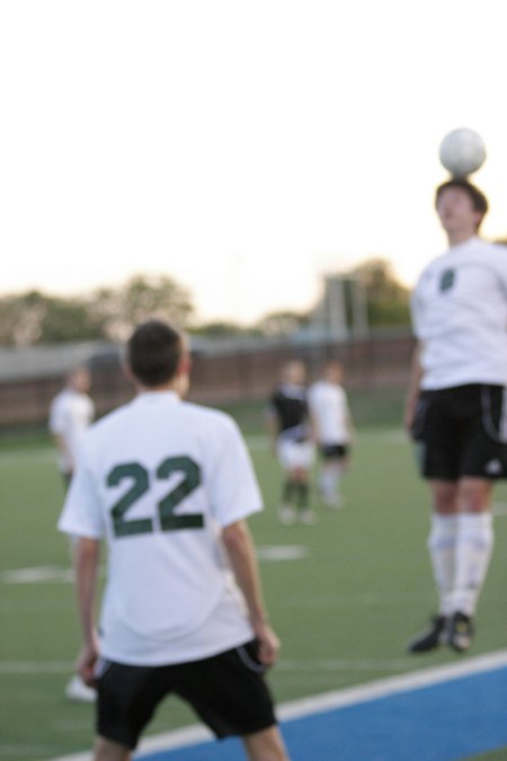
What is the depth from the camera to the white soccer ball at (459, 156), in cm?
1250.0
